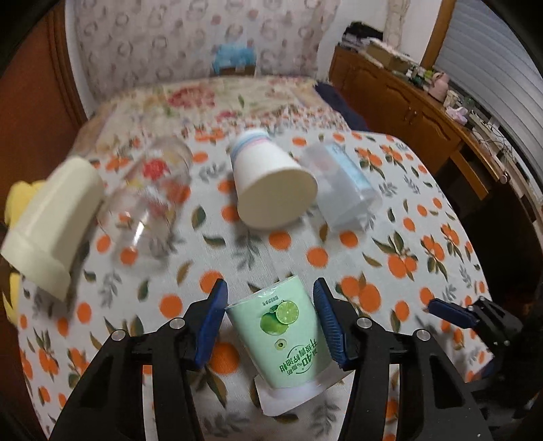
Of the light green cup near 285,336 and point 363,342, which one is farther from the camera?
light green cup near 285,336
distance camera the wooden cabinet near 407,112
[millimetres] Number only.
1017
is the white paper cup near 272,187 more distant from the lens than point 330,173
No
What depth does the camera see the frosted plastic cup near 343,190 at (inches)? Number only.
6.7
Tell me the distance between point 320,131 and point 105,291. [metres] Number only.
0.356
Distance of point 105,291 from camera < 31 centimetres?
Yes
